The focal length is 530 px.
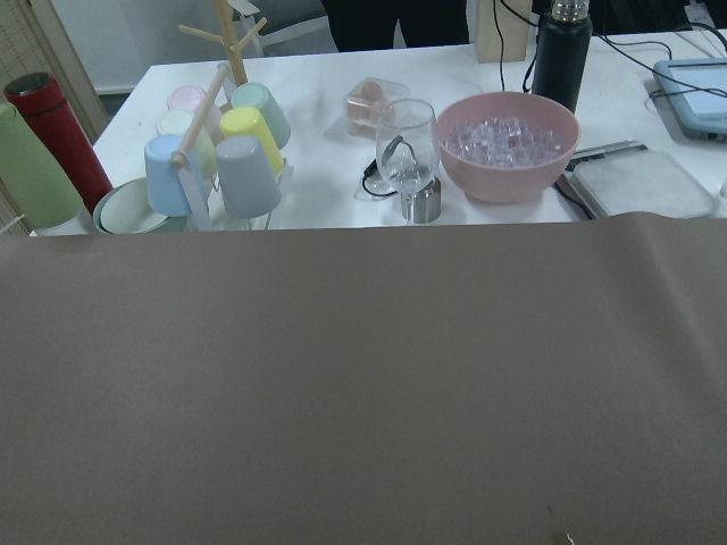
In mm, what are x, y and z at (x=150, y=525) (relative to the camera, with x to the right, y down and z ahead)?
(-161, 188, 398)

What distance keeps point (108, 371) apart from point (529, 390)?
0.386 m

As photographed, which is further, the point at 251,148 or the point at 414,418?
the point at 251,148

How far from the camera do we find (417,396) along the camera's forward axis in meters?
0.453

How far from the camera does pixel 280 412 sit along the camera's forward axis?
45.4 cm

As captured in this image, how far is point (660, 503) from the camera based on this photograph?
1.230 ft

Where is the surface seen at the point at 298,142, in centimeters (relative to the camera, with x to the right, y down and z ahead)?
(-11.8, -23.9, 94.8)

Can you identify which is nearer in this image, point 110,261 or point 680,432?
point 680,432

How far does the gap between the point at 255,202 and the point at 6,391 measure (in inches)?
13.13

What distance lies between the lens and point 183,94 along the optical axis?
737 millimetres

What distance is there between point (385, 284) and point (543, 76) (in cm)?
47.2

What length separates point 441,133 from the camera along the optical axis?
777 mm

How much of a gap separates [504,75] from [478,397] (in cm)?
80.0

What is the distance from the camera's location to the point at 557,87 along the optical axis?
79.2 cm

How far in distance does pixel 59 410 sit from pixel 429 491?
13.26 inches

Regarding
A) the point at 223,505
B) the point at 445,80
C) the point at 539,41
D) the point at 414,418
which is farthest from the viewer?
the point at 445,80

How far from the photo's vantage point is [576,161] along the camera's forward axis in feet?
2.613

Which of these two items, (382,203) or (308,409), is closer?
(308,409)

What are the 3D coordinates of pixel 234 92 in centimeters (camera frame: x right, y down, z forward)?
(-18.3, -25.9, 74.6)

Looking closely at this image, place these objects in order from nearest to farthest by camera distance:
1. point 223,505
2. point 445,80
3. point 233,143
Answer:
1. point 223,505
2. point 233,143
3. point 445,80

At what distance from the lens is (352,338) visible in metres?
0.502

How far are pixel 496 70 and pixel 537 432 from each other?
2.776 ft

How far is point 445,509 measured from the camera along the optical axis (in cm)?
38.7
